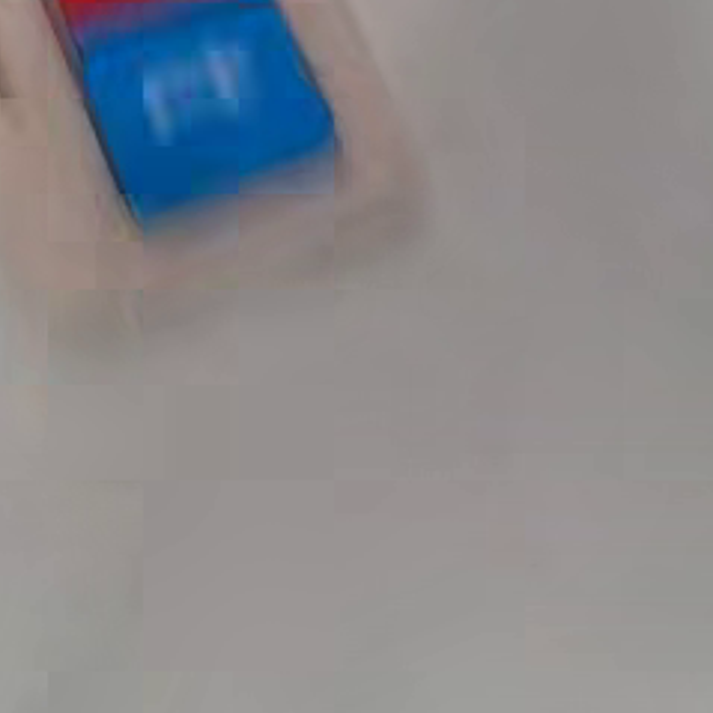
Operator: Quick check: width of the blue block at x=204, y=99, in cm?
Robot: 3.4 cm
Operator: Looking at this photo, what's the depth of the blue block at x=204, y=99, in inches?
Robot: 7.2 in
